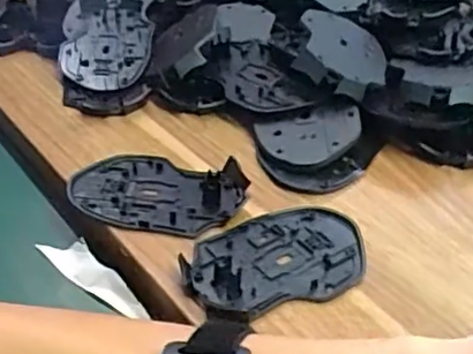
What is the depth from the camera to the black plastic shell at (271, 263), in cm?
40.1
